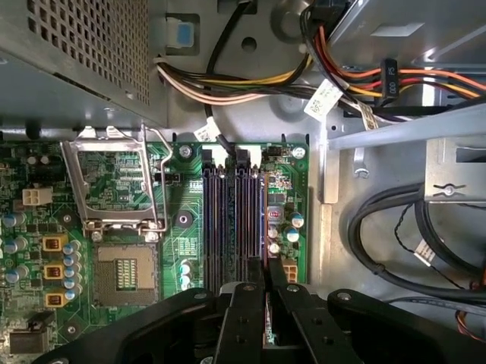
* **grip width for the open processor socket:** 40 mm
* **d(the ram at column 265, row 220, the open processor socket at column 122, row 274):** 100 mm
